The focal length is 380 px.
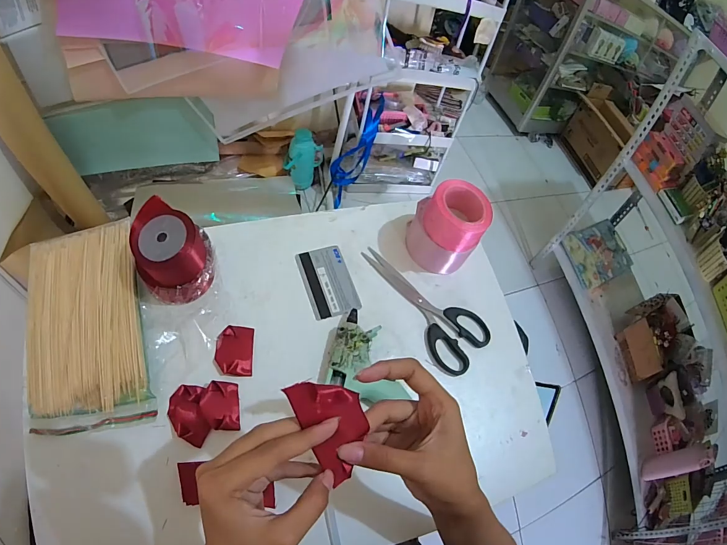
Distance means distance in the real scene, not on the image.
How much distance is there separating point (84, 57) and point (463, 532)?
108.0 cm

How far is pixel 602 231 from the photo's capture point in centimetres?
125.6

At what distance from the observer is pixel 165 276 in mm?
327

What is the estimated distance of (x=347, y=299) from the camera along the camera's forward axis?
0.42 m

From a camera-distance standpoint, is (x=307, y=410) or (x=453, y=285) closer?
(x=307, y=410)

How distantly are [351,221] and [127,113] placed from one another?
2.504 ft

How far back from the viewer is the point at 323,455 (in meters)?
0.21

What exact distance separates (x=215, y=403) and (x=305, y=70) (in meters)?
0.81

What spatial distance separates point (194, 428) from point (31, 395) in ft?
0.61

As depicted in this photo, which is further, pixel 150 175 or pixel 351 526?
pixel 150 175

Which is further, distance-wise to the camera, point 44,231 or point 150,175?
point 150,175

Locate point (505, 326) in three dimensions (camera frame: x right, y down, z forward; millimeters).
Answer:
(176, 66, 442)

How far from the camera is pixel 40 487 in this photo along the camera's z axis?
237 millimetres

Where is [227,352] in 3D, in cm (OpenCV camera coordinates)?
(-13.5, 8.2, 36.2)

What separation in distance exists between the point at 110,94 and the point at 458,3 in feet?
3.00

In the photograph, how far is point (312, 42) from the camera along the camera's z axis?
74.0 centimetres

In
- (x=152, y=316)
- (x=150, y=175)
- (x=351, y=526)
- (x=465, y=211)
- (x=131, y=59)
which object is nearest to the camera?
(x=351, y=526)

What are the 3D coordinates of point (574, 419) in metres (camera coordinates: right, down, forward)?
(0.744, 0.493, 1.090)

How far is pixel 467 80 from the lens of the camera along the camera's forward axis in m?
0.97

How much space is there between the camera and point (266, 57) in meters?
0.76

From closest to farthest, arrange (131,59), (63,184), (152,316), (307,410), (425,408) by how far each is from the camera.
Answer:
(307,410) → (425,408) → (152,316) → (131,59) → (63,184)

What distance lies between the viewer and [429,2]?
0.76 metres

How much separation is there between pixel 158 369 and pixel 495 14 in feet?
3.46
